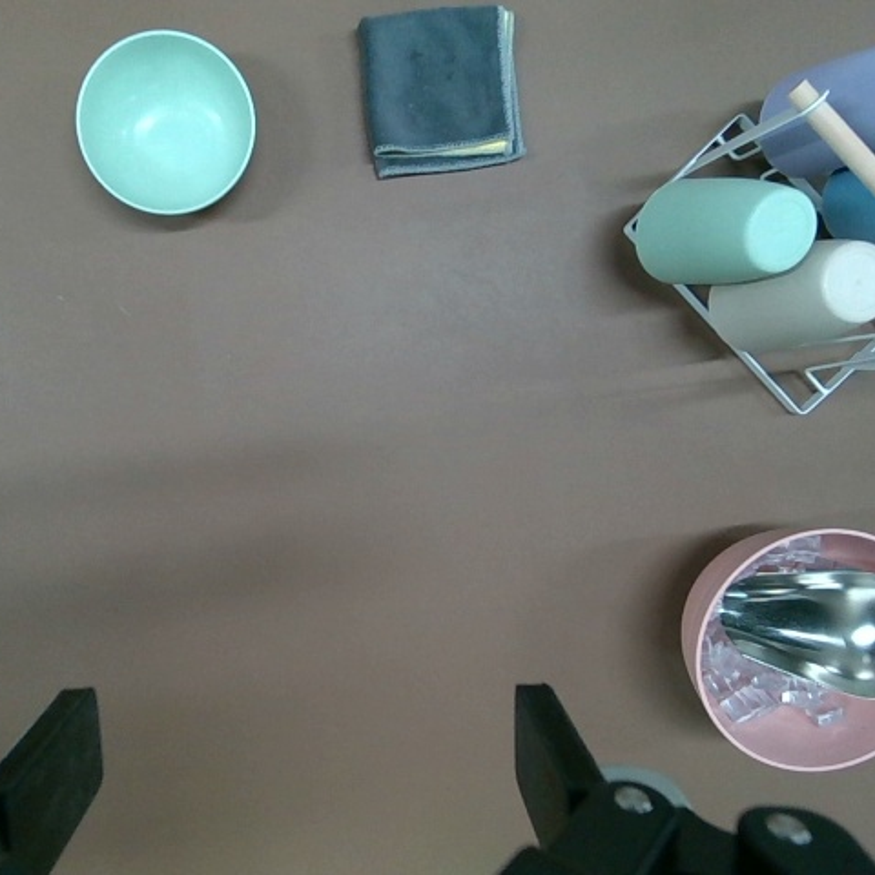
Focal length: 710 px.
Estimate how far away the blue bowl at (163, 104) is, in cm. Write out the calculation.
True size ≈ 13.6 cm
Edge pixels: (77, 123), (254, 123)
Size in the image = 254 − 77 = 177 px
Depth = focal length × true size ÷ size in the image = 710 × 13.6 ÷ 177 = 54.6 cm
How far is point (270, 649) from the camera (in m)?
0.636
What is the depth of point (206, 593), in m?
0.630
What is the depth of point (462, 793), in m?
0.653
